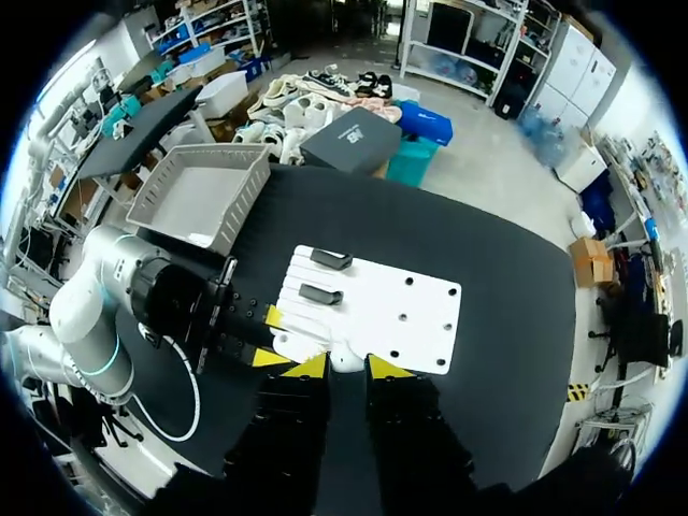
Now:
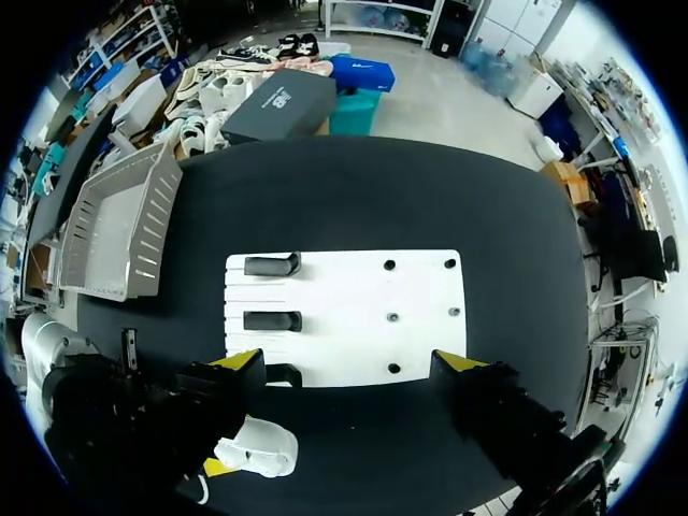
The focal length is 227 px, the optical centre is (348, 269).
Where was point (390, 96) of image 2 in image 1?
[447, 149]
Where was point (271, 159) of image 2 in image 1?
[343, 186]
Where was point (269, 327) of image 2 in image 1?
[315, 299]
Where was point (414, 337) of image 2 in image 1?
[414, 335]
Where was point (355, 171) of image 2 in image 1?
[401, 211]
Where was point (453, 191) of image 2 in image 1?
[469, 242]
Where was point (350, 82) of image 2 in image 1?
[414, 129]
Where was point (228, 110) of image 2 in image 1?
[306, 129]
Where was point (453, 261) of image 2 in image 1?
[454, 291]
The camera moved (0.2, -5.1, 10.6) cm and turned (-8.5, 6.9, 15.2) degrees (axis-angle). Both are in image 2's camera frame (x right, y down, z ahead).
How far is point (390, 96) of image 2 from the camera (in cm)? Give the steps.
Same point in image 1: (447, 149)
Lens distortion: too large to triangulate
Depth ≈ 133.7 cm
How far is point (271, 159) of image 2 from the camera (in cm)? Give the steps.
Same point in image 1: (343, 186)
Lens distortion: too large to triangulate
Depth ≈ 29.8 cm
